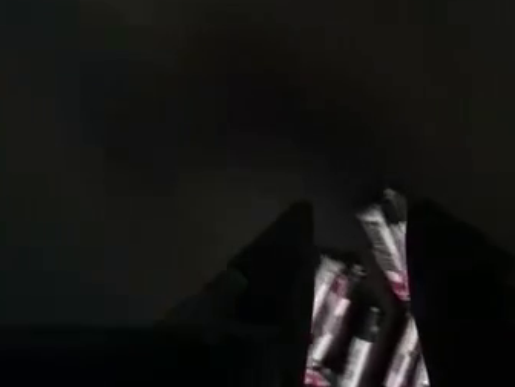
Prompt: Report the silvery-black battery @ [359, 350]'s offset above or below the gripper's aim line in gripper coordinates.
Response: It's 3.9 in down.

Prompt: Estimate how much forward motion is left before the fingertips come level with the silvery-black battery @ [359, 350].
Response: Close to 2.5 in.

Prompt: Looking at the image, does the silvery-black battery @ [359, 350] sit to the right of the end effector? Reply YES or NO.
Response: YES.

